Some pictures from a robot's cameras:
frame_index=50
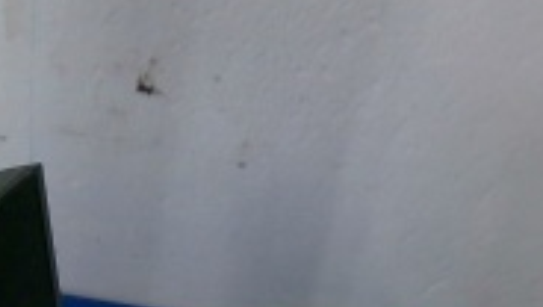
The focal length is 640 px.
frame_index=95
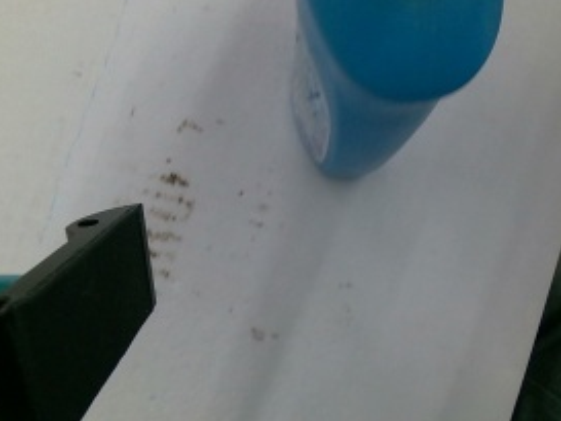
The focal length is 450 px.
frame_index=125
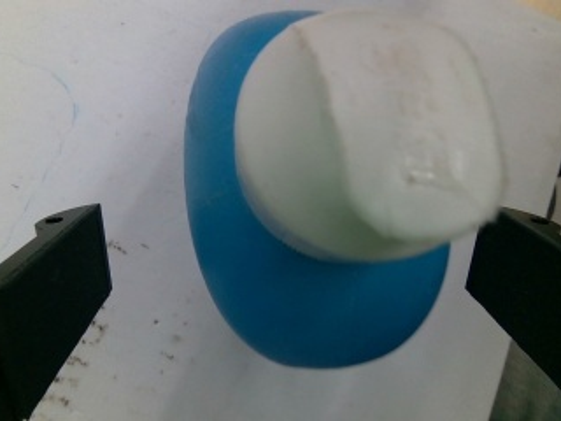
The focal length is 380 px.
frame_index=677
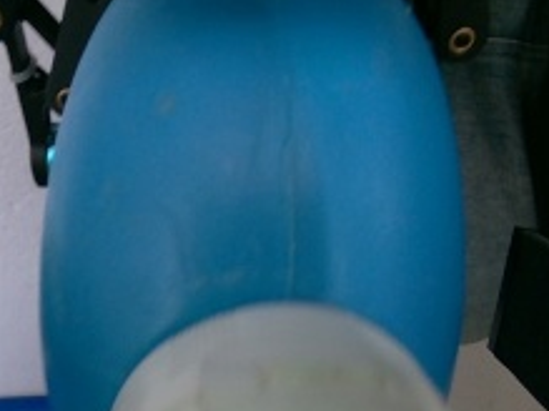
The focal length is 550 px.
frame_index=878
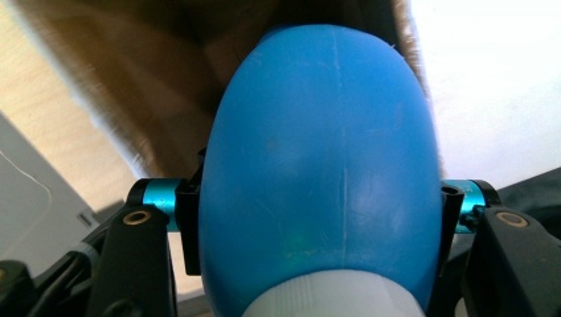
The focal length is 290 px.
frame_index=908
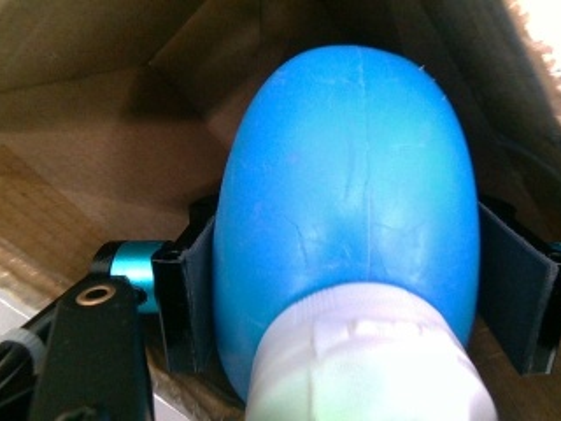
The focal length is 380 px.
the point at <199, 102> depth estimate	22.4 centimeters
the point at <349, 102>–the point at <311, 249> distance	3.1 centimeters
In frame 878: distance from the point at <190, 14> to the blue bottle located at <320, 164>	21.2 centimeters
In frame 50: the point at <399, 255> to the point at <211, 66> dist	9.7 centimeters
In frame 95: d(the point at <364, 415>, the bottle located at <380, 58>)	22.3 centimeters
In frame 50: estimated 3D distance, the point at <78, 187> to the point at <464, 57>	14.5 centimeters
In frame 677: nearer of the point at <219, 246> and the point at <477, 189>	The point at <219, 246>
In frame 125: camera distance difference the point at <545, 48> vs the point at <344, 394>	6.0 centimeters
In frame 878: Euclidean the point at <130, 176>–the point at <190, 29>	15.5 centimeters
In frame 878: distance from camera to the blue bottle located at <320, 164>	6.7 centimeters
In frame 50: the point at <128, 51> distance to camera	22.3 centimeters
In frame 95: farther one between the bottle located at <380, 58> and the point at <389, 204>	The point at <389, 204>
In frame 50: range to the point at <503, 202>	22.7 centimeters
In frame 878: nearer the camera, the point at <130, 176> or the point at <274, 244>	The point at <274, 244>
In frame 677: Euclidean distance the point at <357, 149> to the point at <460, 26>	6.0 centimeters
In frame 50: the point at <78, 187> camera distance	23.7 centimeters
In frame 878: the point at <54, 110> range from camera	25.3 centimeters
